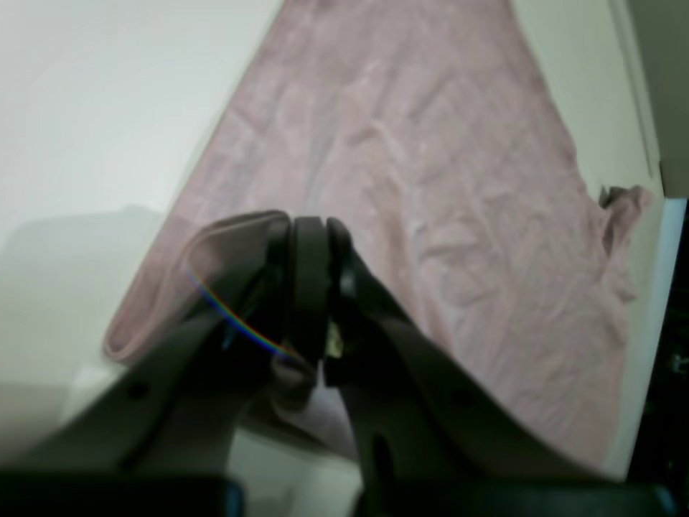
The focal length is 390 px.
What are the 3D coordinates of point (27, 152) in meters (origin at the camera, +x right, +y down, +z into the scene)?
(-0.125, -0.042, 0.142)

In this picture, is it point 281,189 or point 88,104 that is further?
point 281,189

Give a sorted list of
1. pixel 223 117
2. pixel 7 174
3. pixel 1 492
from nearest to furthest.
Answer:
pixel 1 492, pixel 7 174, pixel 223 117

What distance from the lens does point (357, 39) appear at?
0.254 m

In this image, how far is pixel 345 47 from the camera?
0.814 ft

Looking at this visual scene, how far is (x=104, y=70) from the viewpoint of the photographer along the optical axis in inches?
6.31

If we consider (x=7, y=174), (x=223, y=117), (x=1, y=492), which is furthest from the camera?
(x=223, y=117)

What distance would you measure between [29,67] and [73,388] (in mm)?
132

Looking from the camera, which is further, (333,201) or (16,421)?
(333,201)

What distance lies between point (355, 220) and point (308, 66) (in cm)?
9.7

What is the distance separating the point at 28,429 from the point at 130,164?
11.9 centimetres

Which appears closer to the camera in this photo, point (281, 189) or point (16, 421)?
point (16, 421)

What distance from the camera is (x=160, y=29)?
176 mm

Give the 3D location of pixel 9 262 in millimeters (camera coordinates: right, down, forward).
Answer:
(-130, 1, 139)

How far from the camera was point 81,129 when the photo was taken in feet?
0.508

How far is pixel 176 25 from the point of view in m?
0.181

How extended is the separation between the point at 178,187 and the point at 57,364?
0.094 metres

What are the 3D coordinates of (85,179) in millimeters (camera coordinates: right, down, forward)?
(-110, -34, 156)

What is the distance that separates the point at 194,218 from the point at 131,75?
0.069 m

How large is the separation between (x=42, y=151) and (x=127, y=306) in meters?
0.073

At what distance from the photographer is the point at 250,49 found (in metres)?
0.209

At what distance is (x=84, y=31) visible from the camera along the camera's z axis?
6.10 inches

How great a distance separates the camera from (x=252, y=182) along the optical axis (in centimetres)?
20.8
